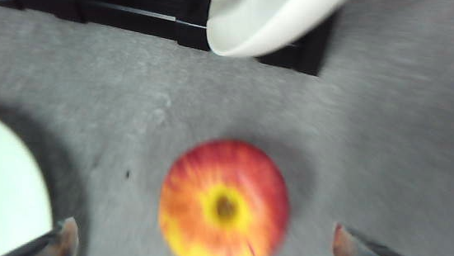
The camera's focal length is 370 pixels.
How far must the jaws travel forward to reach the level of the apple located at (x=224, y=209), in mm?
44
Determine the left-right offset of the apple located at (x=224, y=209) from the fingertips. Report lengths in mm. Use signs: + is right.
9
